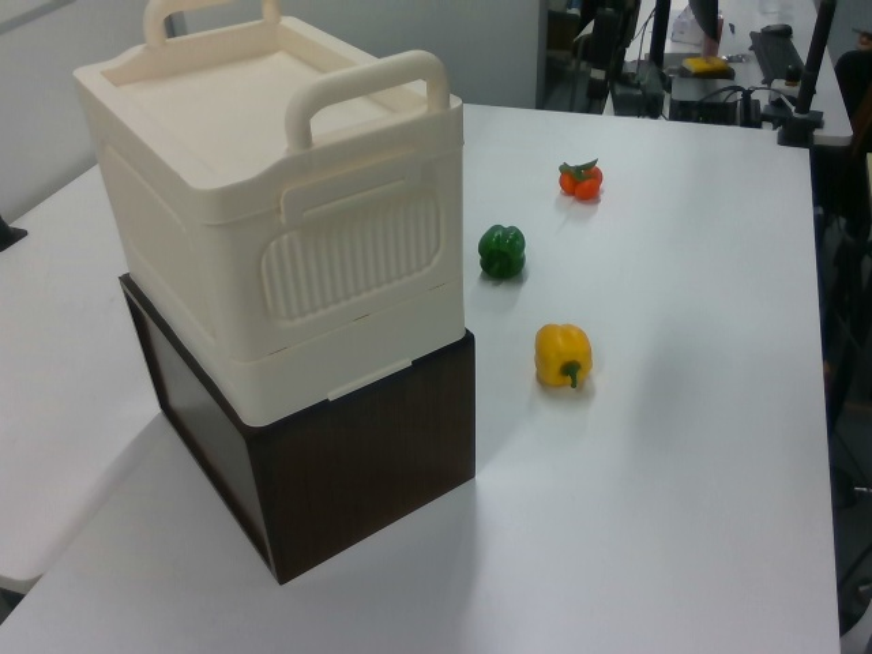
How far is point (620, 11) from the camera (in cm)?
94.3
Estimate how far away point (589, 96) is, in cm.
99.5
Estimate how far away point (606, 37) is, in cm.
93.2
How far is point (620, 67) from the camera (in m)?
1.055
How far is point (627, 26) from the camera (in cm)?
96.2
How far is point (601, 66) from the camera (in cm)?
95.0
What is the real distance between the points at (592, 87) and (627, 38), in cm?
9.9
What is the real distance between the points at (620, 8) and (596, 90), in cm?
9.3
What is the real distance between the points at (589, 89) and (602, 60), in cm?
5.0
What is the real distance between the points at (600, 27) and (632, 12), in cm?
8.1
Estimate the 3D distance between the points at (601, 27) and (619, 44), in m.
0.041
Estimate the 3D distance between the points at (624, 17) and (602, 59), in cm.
6.1
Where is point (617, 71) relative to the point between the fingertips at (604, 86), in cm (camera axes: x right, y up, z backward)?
2.3, 2.7, -2.7
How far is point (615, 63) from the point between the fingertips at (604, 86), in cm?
4.6
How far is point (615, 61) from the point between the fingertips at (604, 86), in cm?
4.7
